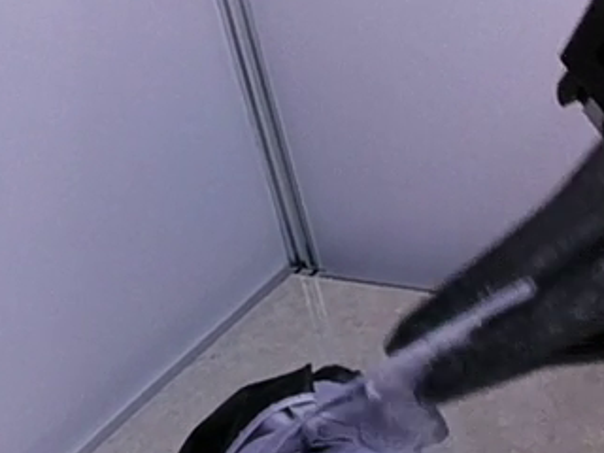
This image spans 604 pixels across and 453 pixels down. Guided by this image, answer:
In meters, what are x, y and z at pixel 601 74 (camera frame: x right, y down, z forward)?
(0.064, -0.034, 0.132)

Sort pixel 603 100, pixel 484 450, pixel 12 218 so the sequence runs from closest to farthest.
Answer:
pixel 603 100, pixel 484 450, pixel 12 218

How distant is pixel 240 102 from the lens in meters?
0.93

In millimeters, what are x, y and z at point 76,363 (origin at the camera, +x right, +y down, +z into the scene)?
(-264, 153, 734)

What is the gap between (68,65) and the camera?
712 mm

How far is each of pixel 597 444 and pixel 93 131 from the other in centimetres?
62.6

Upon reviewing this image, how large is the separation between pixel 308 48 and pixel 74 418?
0.55 metres

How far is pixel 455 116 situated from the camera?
79.0 centimetres

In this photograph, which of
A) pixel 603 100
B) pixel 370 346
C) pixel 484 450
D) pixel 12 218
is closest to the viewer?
pixel 603 100

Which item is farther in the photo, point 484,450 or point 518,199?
point 518,199

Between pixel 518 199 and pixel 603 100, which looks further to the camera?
pixel 518 199

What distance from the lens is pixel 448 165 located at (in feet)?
2.72

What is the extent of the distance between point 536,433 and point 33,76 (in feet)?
2.06

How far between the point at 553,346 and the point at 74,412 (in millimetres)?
735

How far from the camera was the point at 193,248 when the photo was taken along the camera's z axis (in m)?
0.88

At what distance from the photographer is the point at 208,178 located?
2.924 ft

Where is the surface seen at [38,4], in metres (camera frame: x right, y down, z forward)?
(-0.290, -0.250, 0.675)

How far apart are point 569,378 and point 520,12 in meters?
0.39

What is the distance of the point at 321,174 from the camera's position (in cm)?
96.1

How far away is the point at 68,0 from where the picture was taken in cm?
70.5

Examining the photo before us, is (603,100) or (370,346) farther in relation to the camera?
(370,346)

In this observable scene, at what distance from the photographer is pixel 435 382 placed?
99 mm

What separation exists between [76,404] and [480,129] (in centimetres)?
57.9
